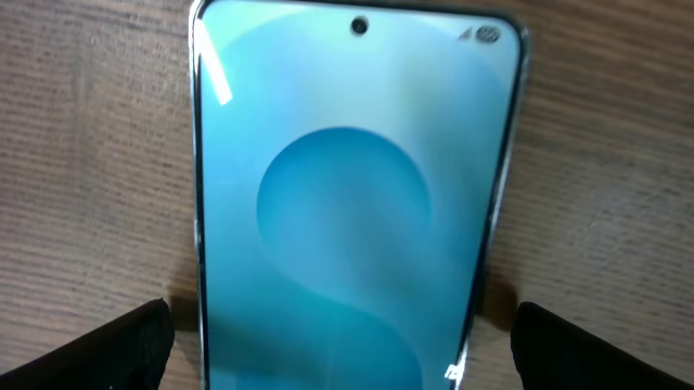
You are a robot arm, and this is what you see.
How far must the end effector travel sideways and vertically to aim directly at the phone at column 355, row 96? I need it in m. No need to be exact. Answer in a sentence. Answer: For a straight-on approach to the phone, shift the end effector 0.00 meters right and 0.06 meters up.
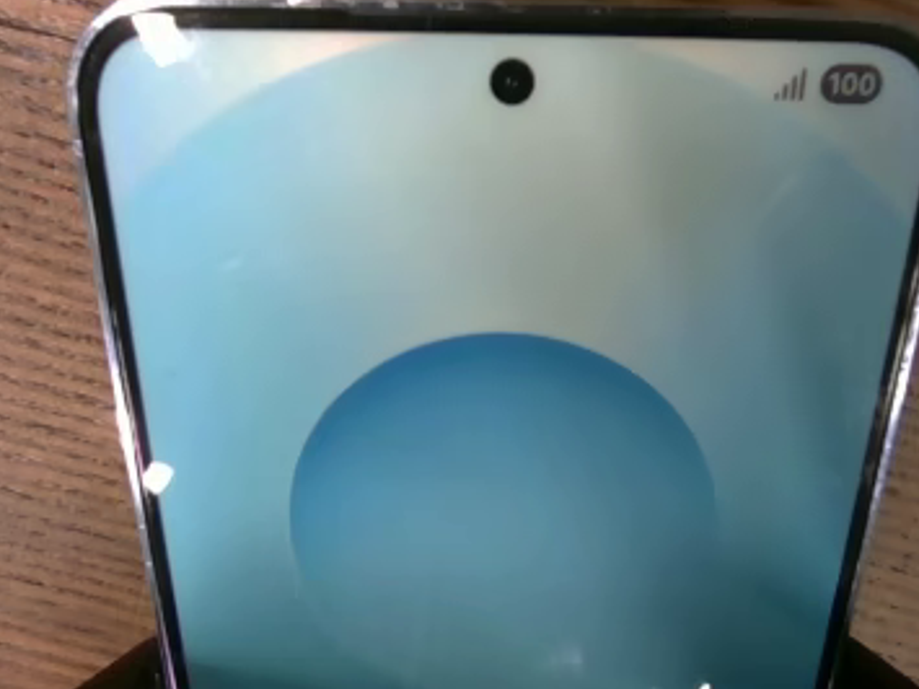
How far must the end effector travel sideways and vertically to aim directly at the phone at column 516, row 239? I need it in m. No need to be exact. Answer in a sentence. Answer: For a straight-on approach to the phone, shift the end effector 0.00 meters right and 0.05 meters up.
